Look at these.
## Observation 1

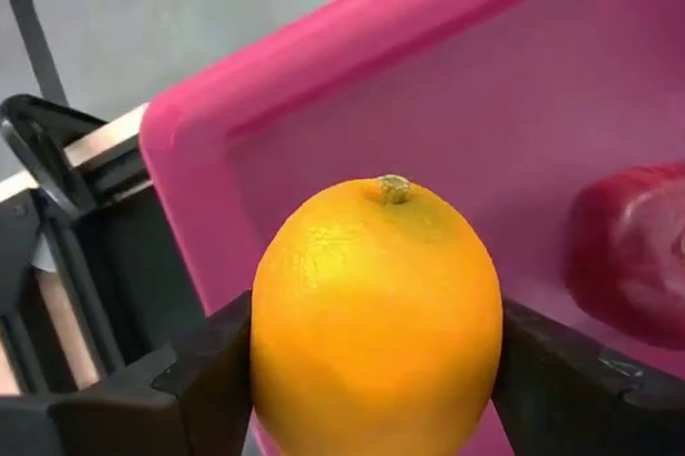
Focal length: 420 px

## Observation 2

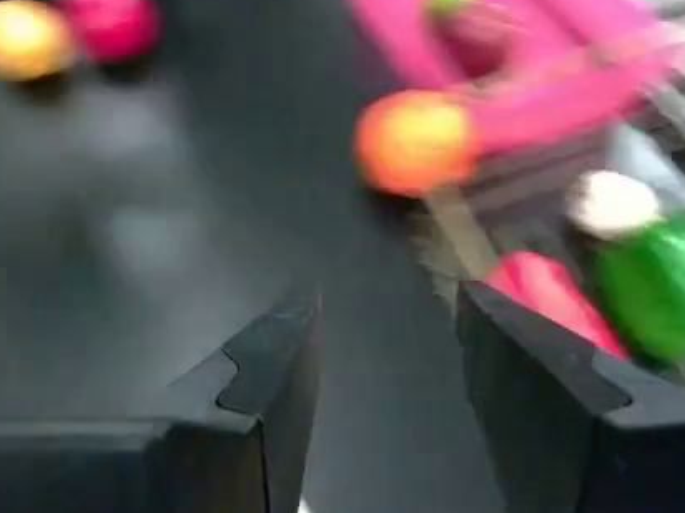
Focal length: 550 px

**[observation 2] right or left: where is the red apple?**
left

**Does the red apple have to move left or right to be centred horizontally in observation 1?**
left

